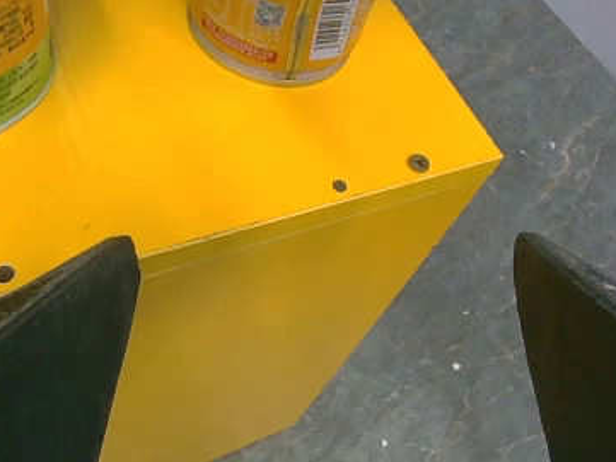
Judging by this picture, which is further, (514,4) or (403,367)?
(514,4)

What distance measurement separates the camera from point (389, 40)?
0.262m

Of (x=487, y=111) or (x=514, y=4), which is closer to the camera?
(x=487, y=111)

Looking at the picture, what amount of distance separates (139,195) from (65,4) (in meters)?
0.084

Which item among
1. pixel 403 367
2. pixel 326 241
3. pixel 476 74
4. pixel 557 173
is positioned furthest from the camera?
pixel 476 74

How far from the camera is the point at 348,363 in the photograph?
1.856 feet

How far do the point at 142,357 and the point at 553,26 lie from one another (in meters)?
0.834

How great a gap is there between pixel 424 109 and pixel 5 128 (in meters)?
0.142

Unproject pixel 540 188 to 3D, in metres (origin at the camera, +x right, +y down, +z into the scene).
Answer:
(0.257, -0.047, 0.727)

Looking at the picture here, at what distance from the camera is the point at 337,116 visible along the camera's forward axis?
23.3cm

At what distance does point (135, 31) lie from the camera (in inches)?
9.09

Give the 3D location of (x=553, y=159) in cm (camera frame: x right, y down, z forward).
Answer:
(28.4, -8.3, 75.6)

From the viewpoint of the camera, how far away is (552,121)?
31.15 inches

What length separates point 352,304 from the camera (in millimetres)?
317

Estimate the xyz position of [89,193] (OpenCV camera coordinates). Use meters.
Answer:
(-0.063, -0.011, 0.194)

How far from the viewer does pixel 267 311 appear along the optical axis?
272 mm

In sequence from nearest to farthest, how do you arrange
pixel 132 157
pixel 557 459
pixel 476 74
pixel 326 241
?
pixel 557 459, pixel 132 157, pixel 326 241, pixel 476 74

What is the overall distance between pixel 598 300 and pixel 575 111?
78.7 centimetres

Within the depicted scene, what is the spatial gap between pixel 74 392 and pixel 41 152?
0.102 meters

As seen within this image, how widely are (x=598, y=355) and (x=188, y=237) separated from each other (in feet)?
0.406

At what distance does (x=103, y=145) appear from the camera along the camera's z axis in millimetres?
204

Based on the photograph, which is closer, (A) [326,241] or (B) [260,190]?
(B) [260,190]

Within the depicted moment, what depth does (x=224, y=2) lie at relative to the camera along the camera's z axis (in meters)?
0.214
